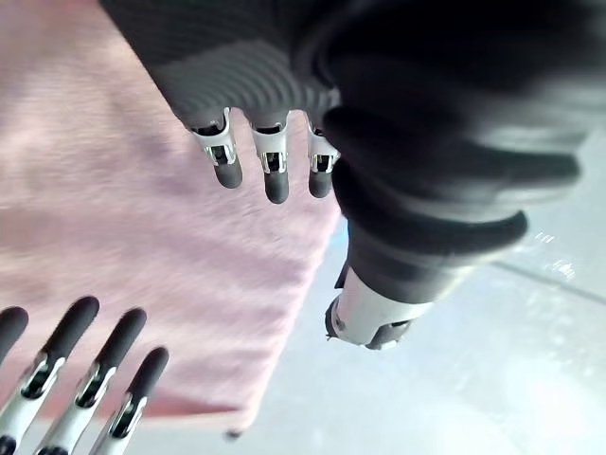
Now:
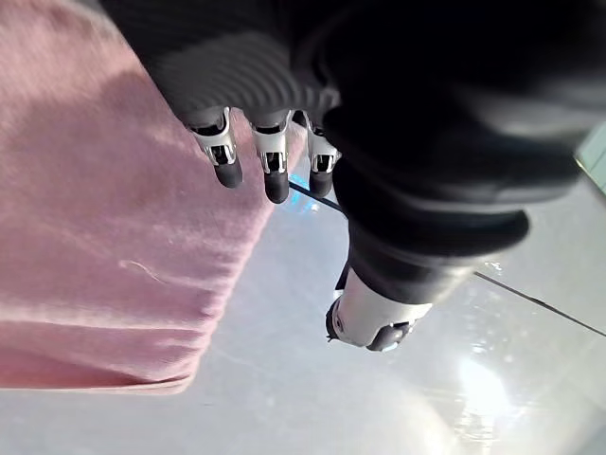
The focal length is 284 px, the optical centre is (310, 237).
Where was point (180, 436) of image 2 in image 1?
out of view
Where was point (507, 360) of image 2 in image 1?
[587, 373]
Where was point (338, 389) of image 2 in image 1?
[399, 416]
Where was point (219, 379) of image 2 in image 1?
[276, 411]
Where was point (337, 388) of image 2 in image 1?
[398, 415]
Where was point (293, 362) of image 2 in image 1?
[349, 390]
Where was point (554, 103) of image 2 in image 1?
on the gripper
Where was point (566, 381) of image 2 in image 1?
out of view
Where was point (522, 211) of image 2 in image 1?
on the gripper
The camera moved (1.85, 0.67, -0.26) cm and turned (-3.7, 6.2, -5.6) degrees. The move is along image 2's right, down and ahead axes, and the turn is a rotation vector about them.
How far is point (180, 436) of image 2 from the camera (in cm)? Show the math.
Match in image 1: out of view, so can't triangulate
Estimated depth ≈ 44.6 cm
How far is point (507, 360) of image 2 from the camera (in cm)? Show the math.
Match in image 1: (587, 373)
Lens distortion: small
Without the rotation = (587, 373) rotated by (3.7, -6.2, 5.6) degrees = (514, 362)
Disparity in x = 514 - 507 = 7 px, too small to triangulate
Estimated depth ≈ 62.2 cm
